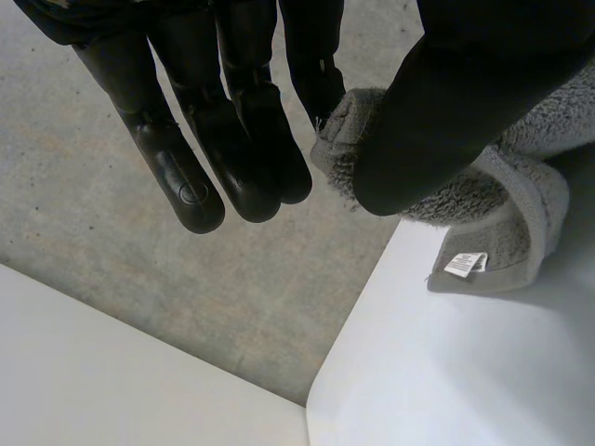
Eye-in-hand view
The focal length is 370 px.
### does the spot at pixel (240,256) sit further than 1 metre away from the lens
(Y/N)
N

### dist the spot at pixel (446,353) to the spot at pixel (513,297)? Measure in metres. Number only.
0.084

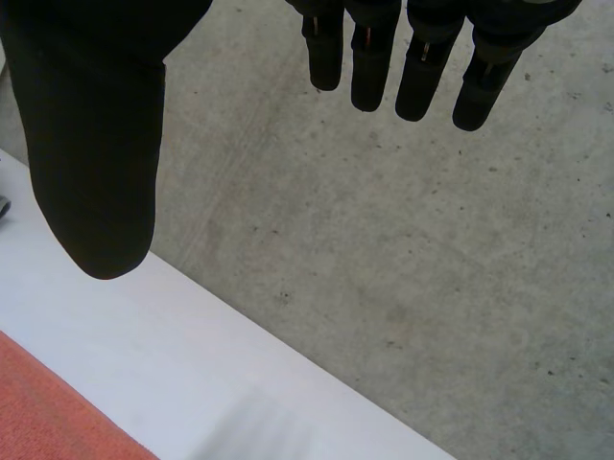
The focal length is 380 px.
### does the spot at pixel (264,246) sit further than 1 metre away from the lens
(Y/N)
N

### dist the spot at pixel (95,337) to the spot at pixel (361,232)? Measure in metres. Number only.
0.426

